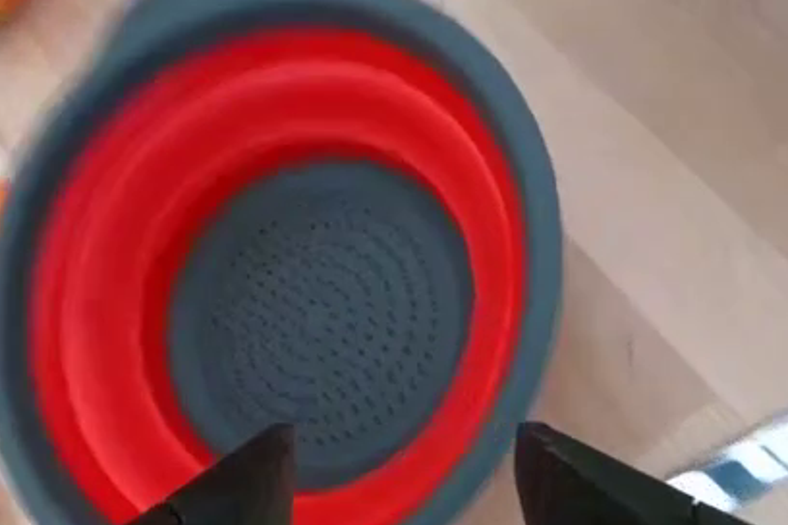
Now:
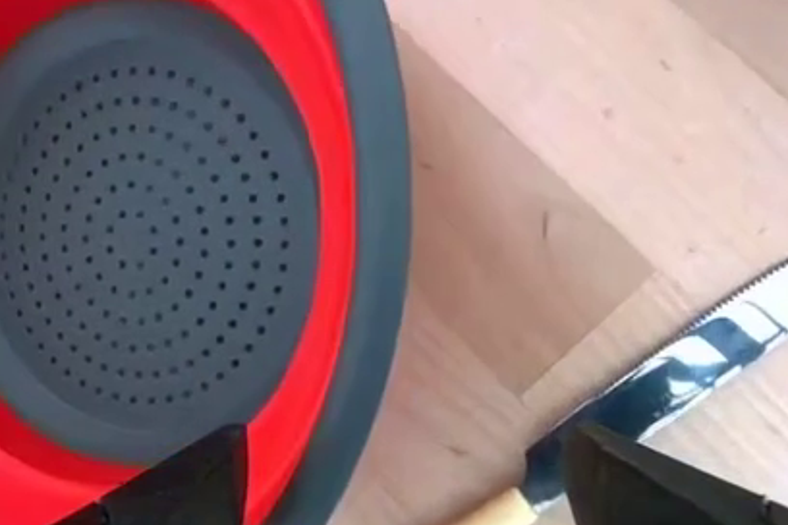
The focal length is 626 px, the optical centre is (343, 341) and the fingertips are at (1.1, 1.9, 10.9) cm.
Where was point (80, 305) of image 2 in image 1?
[262, 363]
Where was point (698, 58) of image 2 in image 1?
[751, 251]
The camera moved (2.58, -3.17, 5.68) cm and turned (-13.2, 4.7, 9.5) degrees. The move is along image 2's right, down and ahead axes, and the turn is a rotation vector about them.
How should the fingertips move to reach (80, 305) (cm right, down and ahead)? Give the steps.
In image 1: (262, 363)
Lens distortion: small
Without the rotation = (262, 363) rotated by (13.2, -4.7, -9.5) degrees = (200, 235)
Disparity in x = 200 − 80 = 120 px
Pixels from centre = 200 − 343 = -143 px
Depth = (focal length × move right − pixels from centre × move ahead) ÷ disparity = (626 × 2.58 − (-143) × 5.68) ÷ 120 = (1615.08 − (-812.24)) ÷ 120 = 2427.32 ÷ 120 = 20.2 cm
Right of the camera = (x − centre x) × depth ÷ focal length = (80 − 343) × 20.2 ÷ 626 = -8.5 cm
Down from the camera = (y − centre y) × depth ÷ focal length = (305 − 341) × 20.2 ÷ 626 = -1.2 cm
From the fingertips = (right, down, depth) − fingertips = (-8.5, -1.2, 20.2) − (1.1, 1.9, 10.9) = (-9.6, -3.1, 9.3) cm
Would closing now pinch that exact spot? no
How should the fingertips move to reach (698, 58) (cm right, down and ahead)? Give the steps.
In image 1: (751, 251)
Lens distortion: small, but the point shifts too little to triangulate reliably
Depth by eye ≈ 14.8 cm
Right of the camera ≈ 8.5 cm
Down from the camera ≈ -6.8 cm
From the fingertips = (right, down, depth) − fingertips = (8.5, -6.8, 14.8) − (1.1, 1.9, 10.9) = (7.4, -8.7, 3.9) cm
Would closing now pinch that exact spot? no
